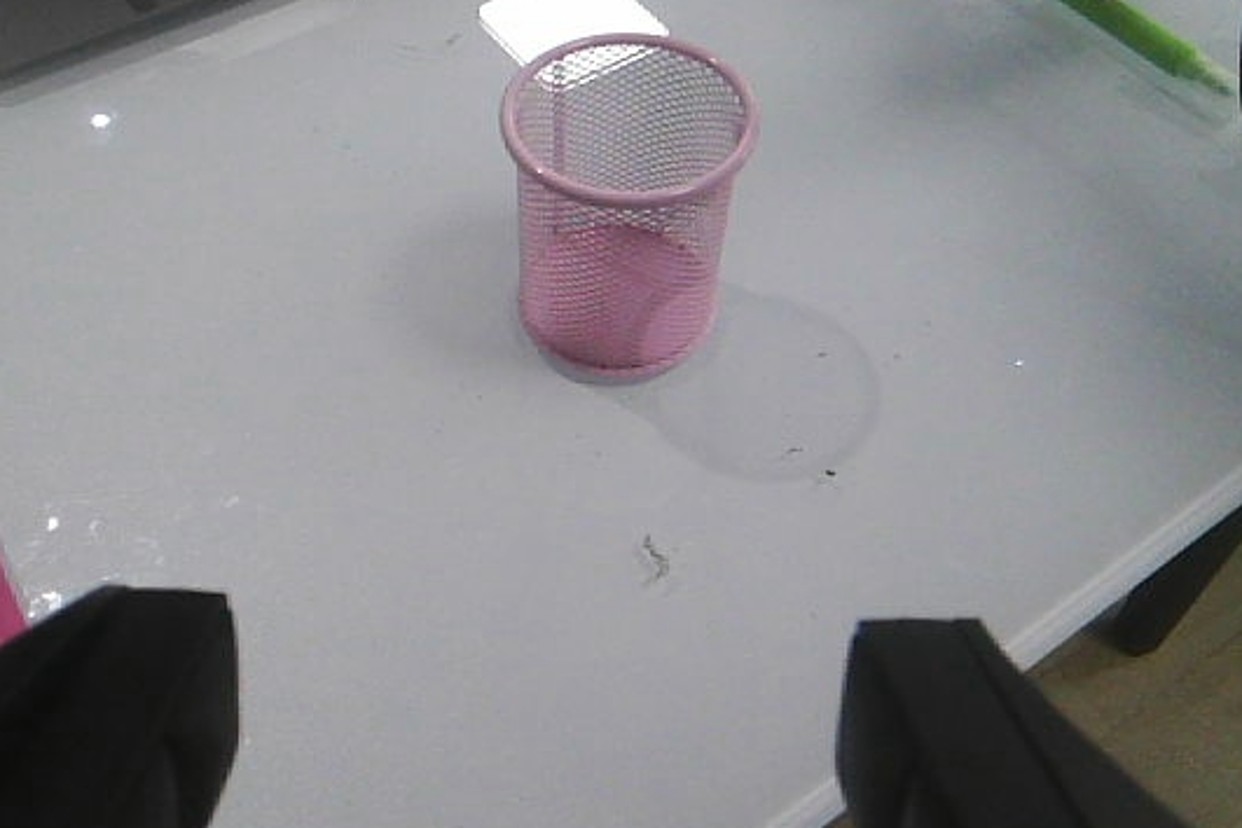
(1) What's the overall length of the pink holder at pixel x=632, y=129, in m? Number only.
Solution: 0.127
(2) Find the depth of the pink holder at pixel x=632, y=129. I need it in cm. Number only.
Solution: 44.6
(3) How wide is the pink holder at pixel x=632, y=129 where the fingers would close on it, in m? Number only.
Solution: 0.073
